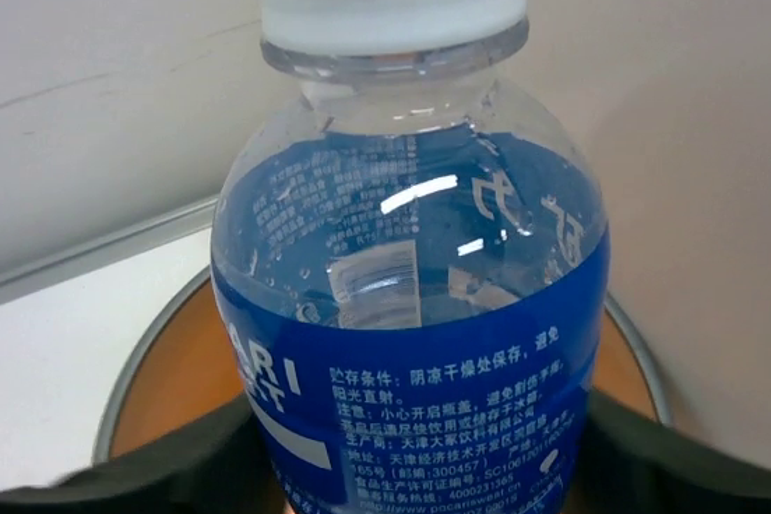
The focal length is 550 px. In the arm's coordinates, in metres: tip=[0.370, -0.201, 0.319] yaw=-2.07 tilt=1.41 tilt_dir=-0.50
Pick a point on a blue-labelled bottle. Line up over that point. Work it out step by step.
Blue-labelled bottle: pixel (409, 330)
Spot straight below the gripper: (421, 375)
Offset right in the image: about 0.000 m
Offset up in the image: about -0.024 m (measured in the arm's xy plane; from this camera angle, the point appears above the landing spot)
Image right, in the arm's axes = (cos(yaw), sin(yaw)) = (cos(-2.07), sin(-2.07)) = (-0.479, -0.878)
Image up, in the arm's axes = (-sin(yaw), cos(yaw)) = (0.878, -0.479)
Move = offset right * image right + offset up * image up = 0.000 * (-0.479, -0.878) + (-0.024) * (0.878, -0.479) = (-0.021, 0.011) m
Goal = tip + move = (0.370, -0.201) + (-0.021, 0.011) = (0.349, -0.190) m
Distance to move = sqrt((-0.021)^2 + 0.011^2) = 0.024 m
Already lined up (within 0.02 m)? 0.024 >= 0.02, so no
